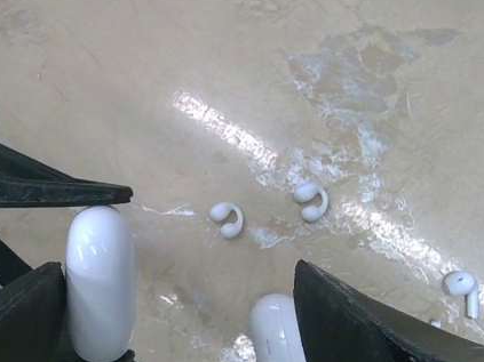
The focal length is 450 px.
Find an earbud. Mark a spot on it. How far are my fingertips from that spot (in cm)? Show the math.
Where the fingertips would meet: at (179, 272), depth: about 14.9 cm
Earbud: at (310, 214), depth: about 32.2 cm
Ahead = object depth - fingertip depth = 32.2 - 14.9 = 17.3 cm
Right of the fingertips: about 9.2 cm
Down from the fingertips: about -2.1 cm
Straight-line distance = sqrt(ahead^2 + right^2 + down^2) = sqrt(17.3^2 + 9.2^2 + (-2.1)^2) = 19.7 cm
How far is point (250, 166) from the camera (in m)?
0.349
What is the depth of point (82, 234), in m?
0.140
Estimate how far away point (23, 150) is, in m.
0.418
